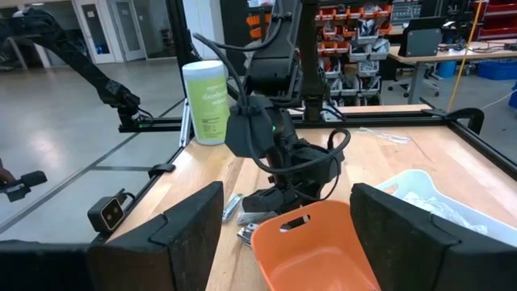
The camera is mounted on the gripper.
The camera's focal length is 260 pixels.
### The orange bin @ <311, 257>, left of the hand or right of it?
right

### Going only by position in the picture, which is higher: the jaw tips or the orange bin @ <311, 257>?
the jaw tips

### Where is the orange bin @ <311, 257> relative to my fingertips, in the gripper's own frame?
6.0 cm to the right, 21.8 cm down and 18.8 cm forward

